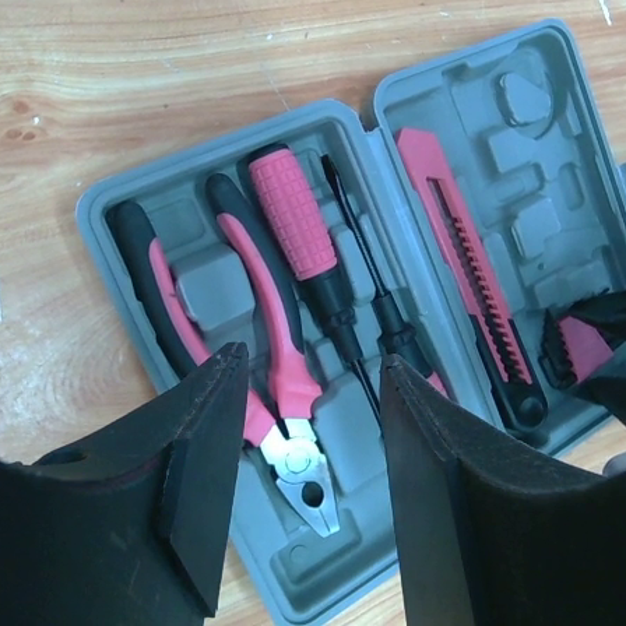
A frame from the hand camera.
Tell me the sideways distance I'd have to cover to line up with the grey plastic tool case seen at (506, 102). In cm, please. Reply in plain English. Close to 9.3 cm right.
Tell me the sideways distance I'd have to cover to line up with the thick pink-handled screwdriver seen at (285, 196). In cm, please. Reply in plain English. Close to 1.3 cm left.
Suppose you drive the end effector forward by 8 cm. Would you still come up short of the grey plastic tool case seen at (506, 102)? True or false? true
In this picture, how far from the camera is the thick pink-handled screwdriver seen at (285, 196) (cm)? Reply in plain English. It's about 22.3 cm away.
